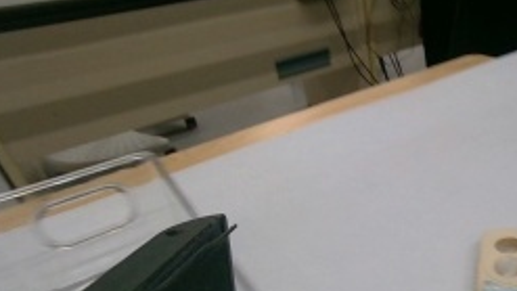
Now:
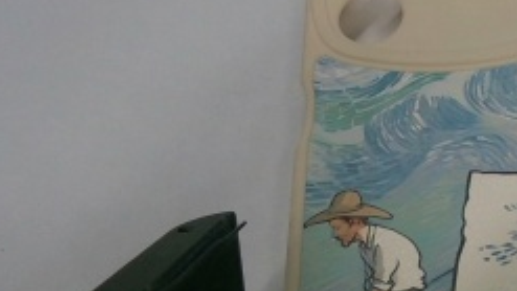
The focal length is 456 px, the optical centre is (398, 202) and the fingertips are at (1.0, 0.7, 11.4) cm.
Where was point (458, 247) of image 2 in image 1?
out of view
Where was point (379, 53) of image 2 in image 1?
[515, 282]
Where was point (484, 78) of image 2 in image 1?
out of view
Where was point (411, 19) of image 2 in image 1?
out of view
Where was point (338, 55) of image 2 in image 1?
[494, 281]
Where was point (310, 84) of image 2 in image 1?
out of view
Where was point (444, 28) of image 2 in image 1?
out of view
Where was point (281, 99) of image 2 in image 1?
out of view
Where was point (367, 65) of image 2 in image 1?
[508, 286]
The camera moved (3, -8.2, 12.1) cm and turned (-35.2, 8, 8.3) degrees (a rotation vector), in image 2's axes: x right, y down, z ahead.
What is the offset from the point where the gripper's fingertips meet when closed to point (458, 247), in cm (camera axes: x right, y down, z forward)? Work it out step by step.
Match in image 1: out of view, so can't triangulate
Depth ≈ 10.2 cm
Right of the camera = (x - centre x) × depth / focal length = (458 - 398) × 10.2 / 456 = 1.3 cm
Down from the camera = (y - centre y) × depth / focal length = (247 - 202) × 10.2 / 456 = 1.0 cm
Offset = (right, down, depth) - fingertips = (1.3, 1.0, 10.2) - (1.0, 0.7, 11.4) = (0.3, 0.3, -1.2) cm
Is that point where the fingertips would close? yes
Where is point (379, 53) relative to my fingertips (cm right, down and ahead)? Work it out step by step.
Match in image 1: (515, 282)
Lens distortion: small
Corrected for the turn = (515, 282) rotated by (35.2, -8, -8.3) degrees = (444, -26)
Disparity in y = -26 - 53 = -79 px
Pixels from centre = -26 - 202 = -228 px
Depth = (focal length × move down - pixels from centre × move ahead) / disparity = (456 × (-8.2) - (-228) × 12.1) / (-79) = (-3739.2 - (-2758.8)) / (-79) = -980.4 / (-79) = 12.4 cm
Right of the camera = (x - centre x) × depth / focal length = (379 - 398) × 12.4 / 456 = -0.5 cm
Down from the camera = (y - centre y) × depth / focal length = (53 - 202) × 12.4 / 456 = -4.1 cm
Offset = (right, down, depth) - fingertips = (-0.5, -4.1, 12.4) - (1.0, 0.7, 11.4) = (-1.5, -4.8, 1.0) cm
Is that point where the fingertips would close? no
